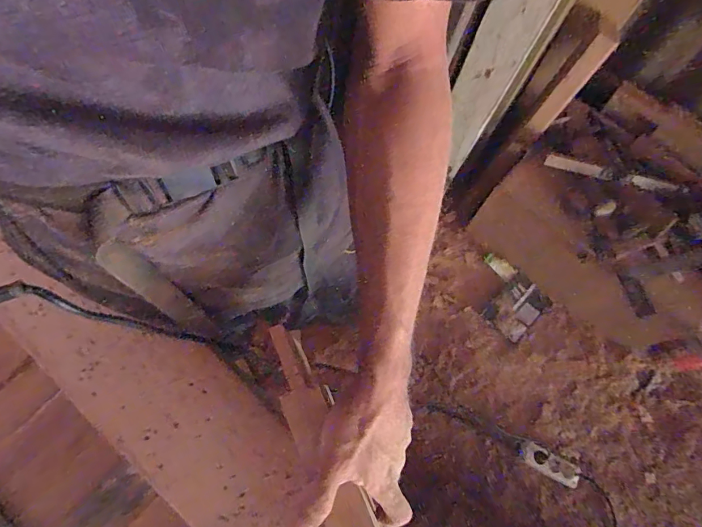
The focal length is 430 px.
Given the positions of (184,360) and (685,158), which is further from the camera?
(685,158)

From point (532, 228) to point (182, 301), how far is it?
3.722 feet

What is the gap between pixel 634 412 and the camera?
1257 mm

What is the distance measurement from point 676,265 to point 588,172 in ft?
1.062

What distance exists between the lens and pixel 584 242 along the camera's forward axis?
1.173 metres

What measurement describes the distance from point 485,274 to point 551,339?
0.872ft

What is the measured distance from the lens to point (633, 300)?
1.061m

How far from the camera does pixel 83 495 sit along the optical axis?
955 mm

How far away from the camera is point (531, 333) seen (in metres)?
1.289

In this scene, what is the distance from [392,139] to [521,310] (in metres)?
1.141

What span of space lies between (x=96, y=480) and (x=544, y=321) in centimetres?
123.1

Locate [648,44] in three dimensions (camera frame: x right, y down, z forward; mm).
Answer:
(751, -554, 1096)

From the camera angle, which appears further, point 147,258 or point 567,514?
point 567,514

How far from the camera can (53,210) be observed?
311 mm

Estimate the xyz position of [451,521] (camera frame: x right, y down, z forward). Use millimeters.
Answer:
(250, 642, 1084)

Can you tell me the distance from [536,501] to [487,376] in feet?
1.071

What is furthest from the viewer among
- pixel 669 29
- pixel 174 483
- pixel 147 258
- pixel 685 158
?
pixel 685 158

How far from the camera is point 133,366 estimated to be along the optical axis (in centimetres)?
49.7

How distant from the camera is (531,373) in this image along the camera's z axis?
1.270 metres

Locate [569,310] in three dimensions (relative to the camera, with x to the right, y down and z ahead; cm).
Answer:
(64.9, 14.1, 129.2)

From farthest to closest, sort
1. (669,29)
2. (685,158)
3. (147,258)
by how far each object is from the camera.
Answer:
(685,158)
(669,29)
(147,258)

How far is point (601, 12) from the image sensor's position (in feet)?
3.349

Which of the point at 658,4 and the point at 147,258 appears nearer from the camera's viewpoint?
the point at 147,258
